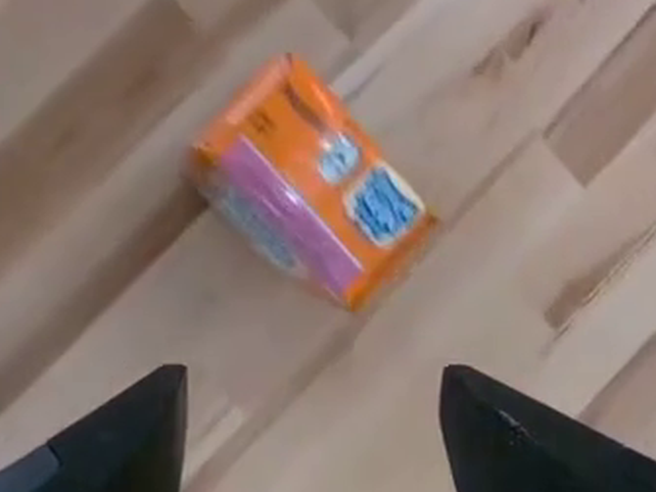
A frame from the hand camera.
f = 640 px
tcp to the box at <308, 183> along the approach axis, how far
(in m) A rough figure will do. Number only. 0.09
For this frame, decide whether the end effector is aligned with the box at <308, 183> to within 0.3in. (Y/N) N
